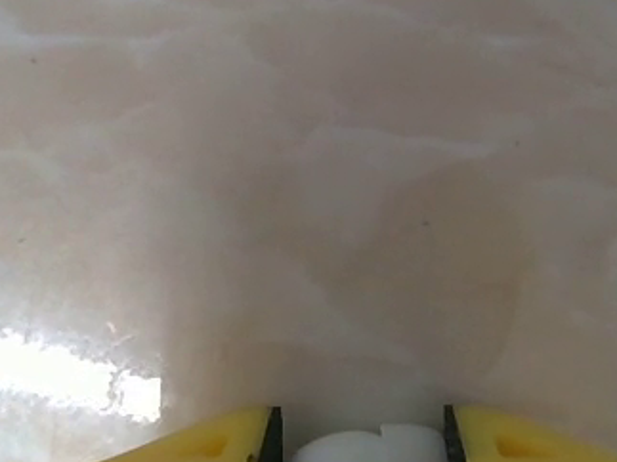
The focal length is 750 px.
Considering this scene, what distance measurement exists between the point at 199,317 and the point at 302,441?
0.021 m

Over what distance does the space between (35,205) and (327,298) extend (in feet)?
0.120

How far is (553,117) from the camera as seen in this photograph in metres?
0.082

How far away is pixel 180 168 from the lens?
3.48 inches

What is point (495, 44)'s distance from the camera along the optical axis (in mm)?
80

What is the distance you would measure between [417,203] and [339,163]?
10mm

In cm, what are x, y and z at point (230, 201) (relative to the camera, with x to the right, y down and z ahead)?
(-0.9, -0.4, 8.9)

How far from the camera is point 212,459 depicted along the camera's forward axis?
0.262ft

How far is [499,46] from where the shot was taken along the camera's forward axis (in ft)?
0.263

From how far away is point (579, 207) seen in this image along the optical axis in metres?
0.085

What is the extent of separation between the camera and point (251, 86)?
85 mm

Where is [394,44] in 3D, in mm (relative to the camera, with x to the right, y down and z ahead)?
(10, -21, 81)

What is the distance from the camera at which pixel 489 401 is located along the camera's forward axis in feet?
0.308

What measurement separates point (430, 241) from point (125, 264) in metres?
0.037

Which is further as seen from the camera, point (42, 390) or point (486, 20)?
point (42, 390)

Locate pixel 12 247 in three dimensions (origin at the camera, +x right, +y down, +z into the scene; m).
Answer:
(-0.036, 0.002, 0.094)

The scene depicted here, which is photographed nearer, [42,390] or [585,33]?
[585,33]

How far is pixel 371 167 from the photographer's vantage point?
0.086 meters
